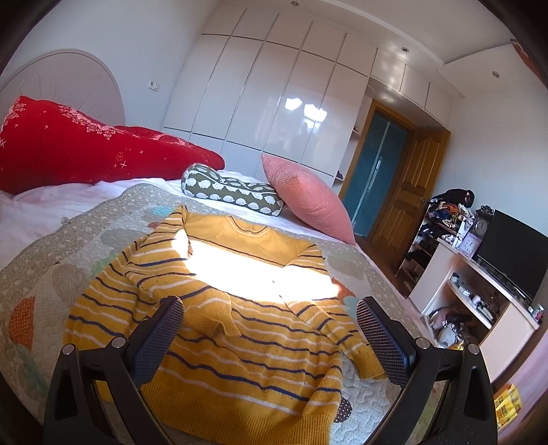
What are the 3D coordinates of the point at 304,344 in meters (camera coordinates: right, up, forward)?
(0.049, -0.153, 0.268)

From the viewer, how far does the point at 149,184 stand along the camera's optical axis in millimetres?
615

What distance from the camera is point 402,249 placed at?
2322 millimetres

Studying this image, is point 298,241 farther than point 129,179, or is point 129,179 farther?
point 129,179

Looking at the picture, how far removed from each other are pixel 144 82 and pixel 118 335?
2.22 metres

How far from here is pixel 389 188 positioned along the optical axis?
2.96 meters

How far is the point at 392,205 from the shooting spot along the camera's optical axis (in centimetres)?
278.8

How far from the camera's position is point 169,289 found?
24.2 centimetres

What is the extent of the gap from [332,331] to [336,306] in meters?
0.10

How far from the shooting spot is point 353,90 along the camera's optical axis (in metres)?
1.81

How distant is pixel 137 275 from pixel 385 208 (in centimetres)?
341.1

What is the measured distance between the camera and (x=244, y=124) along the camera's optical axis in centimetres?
201.8

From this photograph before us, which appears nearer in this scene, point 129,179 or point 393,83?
point 129,179

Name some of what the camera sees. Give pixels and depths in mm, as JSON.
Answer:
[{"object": "striped sweater", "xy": [219, 325], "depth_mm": 219}]

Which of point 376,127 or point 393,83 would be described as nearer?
point 393,83

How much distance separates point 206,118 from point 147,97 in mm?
731

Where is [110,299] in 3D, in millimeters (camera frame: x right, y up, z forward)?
(-211, -84, 210)

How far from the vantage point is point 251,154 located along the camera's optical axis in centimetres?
215.0
